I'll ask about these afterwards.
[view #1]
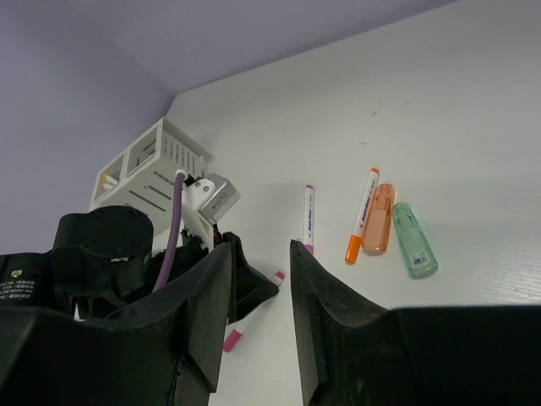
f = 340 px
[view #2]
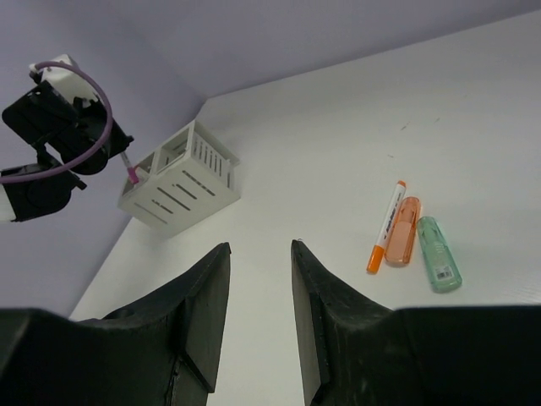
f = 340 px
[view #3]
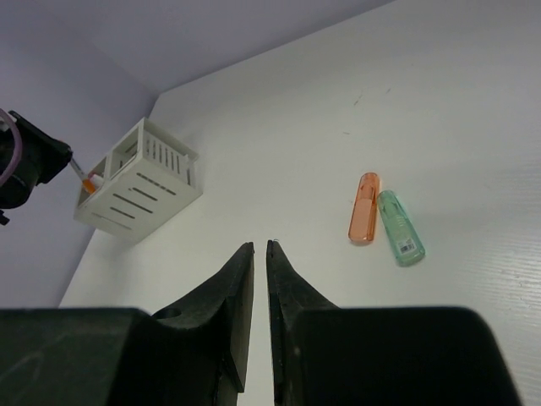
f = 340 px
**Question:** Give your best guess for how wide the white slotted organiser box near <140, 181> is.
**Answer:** Approximately 153 mm.

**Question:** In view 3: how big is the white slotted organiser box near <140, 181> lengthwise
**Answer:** My estimate is 219 mm.

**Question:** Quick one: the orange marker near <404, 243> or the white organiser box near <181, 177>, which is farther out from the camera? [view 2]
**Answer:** It would be the white organiser box.

